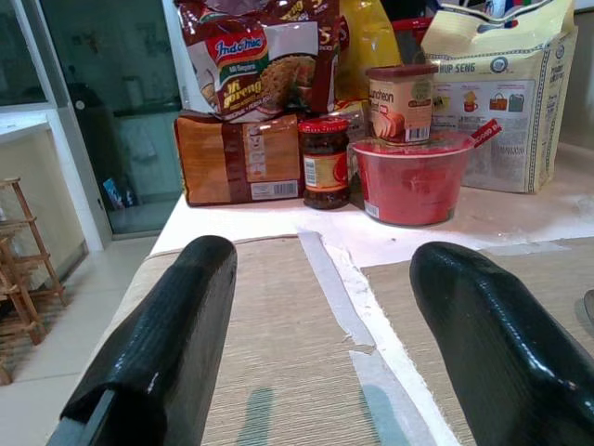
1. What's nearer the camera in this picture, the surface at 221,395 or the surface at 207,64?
The surface at 221,395
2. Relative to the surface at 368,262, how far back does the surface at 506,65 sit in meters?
0.061m
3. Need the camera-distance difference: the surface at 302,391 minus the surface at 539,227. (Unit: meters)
-0.171m
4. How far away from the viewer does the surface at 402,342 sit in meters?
0.252m
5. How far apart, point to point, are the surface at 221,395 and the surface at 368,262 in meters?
0.187m
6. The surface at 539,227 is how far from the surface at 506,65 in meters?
0.185m
